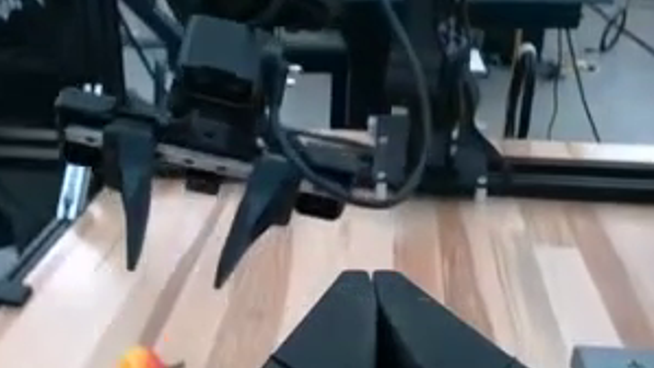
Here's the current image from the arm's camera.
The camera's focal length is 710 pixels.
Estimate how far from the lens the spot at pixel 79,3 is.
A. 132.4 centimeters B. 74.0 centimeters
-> B
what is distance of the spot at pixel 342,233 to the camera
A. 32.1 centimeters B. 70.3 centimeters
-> B
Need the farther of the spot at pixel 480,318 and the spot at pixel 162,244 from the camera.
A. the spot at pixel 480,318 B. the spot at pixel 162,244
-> B
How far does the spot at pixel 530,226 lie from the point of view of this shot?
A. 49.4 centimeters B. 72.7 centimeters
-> B
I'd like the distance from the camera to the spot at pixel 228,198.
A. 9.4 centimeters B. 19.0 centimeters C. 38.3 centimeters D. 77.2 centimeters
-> D
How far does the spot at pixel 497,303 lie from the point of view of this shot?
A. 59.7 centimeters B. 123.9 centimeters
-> A
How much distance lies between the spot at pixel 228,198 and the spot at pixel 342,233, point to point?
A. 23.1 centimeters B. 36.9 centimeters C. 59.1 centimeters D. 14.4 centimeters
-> D
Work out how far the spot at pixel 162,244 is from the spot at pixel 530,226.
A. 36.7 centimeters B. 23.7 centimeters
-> A
